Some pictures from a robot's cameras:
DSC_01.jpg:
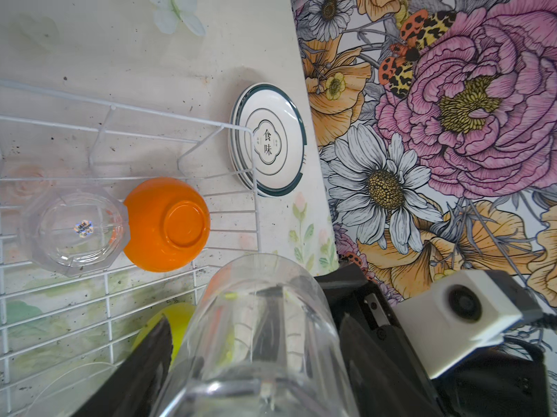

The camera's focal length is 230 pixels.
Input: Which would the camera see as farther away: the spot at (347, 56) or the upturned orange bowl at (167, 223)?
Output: the spot at (347, 56)
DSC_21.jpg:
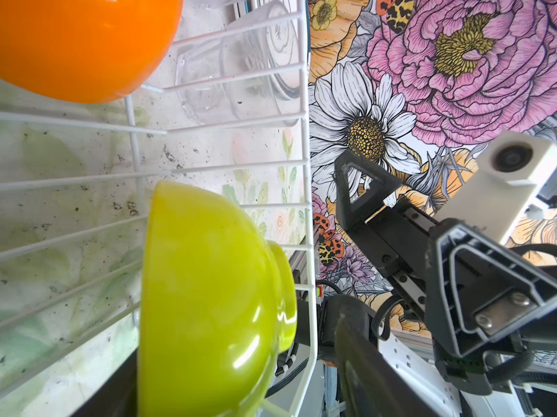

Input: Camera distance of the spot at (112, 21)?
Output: 80 millimeters
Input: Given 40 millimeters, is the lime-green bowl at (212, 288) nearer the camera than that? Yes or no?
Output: no
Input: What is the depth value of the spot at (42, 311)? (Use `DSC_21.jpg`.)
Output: 112 millimeters
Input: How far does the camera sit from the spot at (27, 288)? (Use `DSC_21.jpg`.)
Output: 106 millimeters
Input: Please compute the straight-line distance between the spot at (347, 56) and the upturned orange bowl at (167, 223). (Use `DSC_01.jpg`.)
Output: 589 millimeters
